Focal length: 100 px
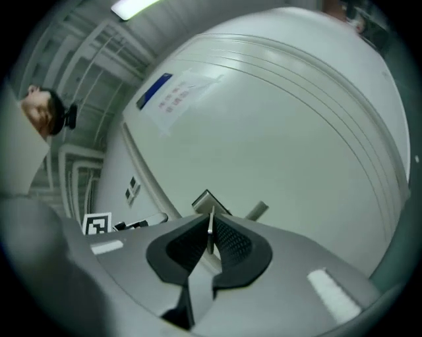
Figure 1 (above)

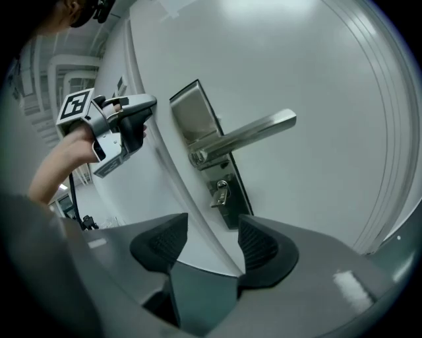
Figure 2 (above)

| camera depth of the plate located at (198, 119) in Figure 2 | 0.178 metres |
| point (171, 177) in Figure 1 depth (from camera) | 0.326 metres |
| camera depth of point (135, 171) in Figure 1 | 0.493 metres |
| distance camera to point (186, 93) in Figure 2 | 0.164 metres |
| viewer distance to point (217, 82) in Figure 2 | 0.147 metres |
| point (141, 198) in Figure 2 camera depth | 0.344 metres |
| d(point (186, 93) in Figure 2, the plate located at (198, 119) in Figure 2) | 0.059 metres |
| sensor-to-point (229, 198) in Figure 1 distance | 0.264 metres |
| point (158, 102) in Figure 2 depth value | 0.191 metres |
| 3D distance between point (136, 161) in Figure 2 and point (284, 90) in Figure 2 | 0.506 metres |
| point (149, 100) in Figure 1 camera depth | 0.433 metres |
